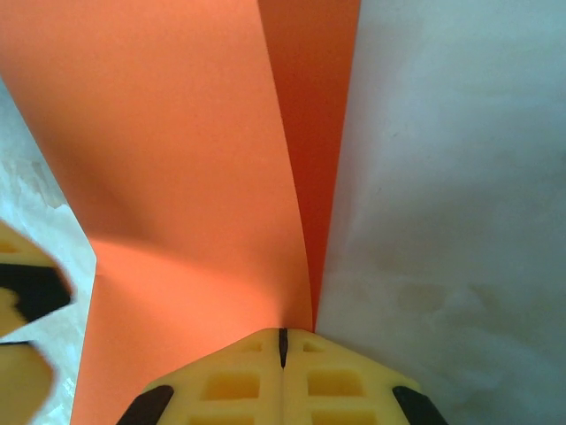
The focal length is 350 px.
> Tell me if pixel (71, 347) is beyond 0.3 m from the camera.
No.
